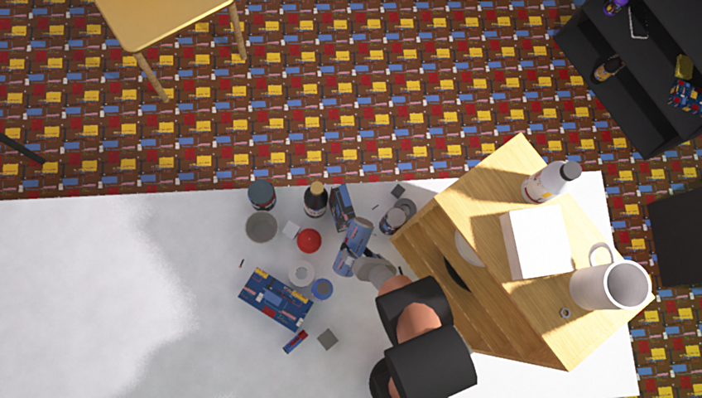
<question>Which is farther from the spot the photo was taken from, the mug at 619,283 or the jar at 262,195?</question>
<answer>jar</answer>
<question>Range to point 307,322? Use cm. Roughly is fine. Just the number.</question>
<answer>139</answer>
<question>Camera distance of the block at 290,230? Use cm. Roughly is fine. Just the number.</question>
<answer>140</answer>
<question>How do point 124,102 and the cube at 327,339 compare, which is closer to the camera?</question>
<answer>cube at 327,339</answer>
